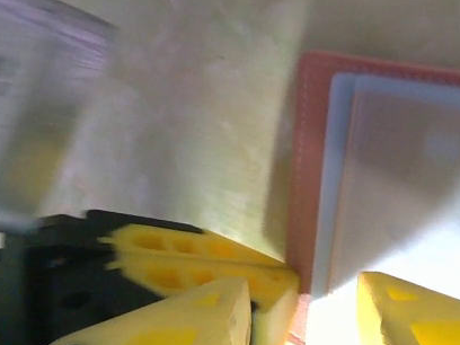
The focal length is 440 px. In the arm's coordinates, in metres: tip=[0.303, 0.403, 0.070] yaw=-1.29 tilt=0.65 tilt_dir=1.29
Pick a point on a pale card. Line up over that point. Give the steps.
Pale card: at (450, 174)
Going straight down, the gripper lands at: (388, 228)
Offset right in the picture ≈ 0.018 m
Offset up in the picture ≈ 0.019 m
Picture right, in the arm's axes = (cos(yaw), sin(yaw)) = (cos(-1.29), sin(-1.29)) = (0.277, -0.961)
Picture up, in the arm's axes = (-sin(yaw), cos(yaw)) = (0.961, 0.277)
Move = offset right × picture right + offset up × picture up = 0.018 × (0.277, -0.961) + 0.019 × (0.961, 0.277) = (0.023, -0.012) m
Goal = tip + move = (0.303, 0.403) + (0.023, -0.012) = (0.326, 0.391) m
Distance to move = √(0.023² + (-0.012)²) = 0.026 m
Already lined up (within 0.02 m)? 0.026 ≥ 0.02, so no
